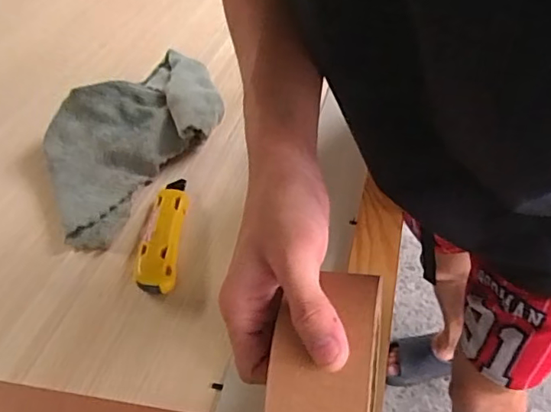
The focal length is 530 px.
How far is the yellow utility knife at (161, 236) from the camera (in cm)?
48.4
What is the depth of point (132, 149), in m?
0.552
